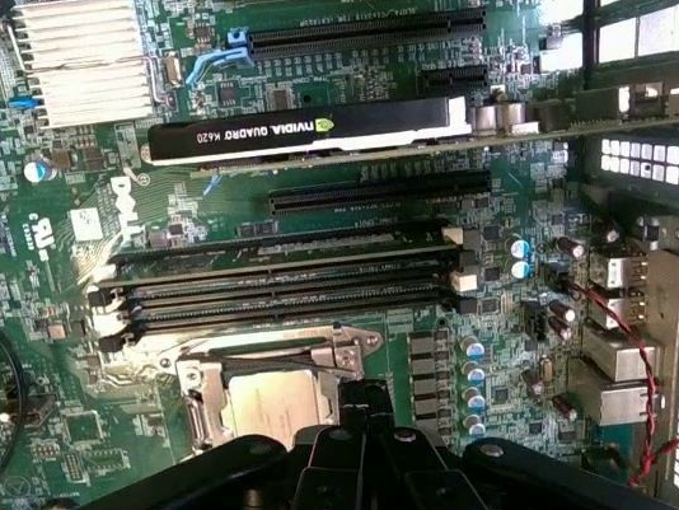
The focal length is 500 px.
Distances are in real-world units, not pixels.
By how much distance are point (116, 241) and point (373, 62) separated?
0.421 ft

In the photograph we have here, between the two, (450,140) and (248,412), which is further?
(248,412)

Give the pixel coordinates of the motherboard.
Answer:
(299,268)

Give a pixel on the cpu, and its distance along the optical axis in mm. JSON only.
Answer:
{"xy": [280, 403], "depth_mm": 224}

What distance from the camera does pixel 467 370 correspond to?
0.747 ft

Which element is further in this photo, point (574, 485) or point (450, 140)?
point (450, 140)

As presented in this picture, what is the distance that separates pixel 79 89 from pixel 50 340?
0.11 m

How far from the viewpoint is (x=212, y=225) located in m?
0.21

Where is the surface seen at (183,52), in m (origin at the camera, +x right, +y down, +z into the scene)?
(-0.060, -0.078, 0.189)

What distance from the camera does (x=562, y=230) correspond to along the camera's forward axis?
0.22 m

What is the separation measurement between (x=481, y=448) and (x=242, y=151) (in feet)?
0.30

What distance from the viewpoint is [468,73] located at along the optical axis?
0.616ft

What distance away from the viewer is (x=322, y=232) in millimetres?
211

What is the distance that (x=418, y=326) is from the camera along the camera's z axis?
0.23 meters

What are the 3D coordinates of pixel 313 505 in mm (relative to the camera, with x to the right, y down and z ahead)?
(-4, 40, 79)

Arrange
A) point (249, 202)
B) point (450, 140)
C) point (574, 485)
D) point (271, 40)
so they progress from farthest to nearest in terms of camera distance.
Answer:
point (249, 202)
point (271, 40)
point (450, 140)
point (574, 485)

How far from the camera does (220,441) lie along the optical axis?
230 mm

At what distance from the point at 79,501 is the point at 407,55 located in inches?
10.12

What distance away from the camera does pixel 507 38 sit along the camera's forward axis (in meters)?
0.19
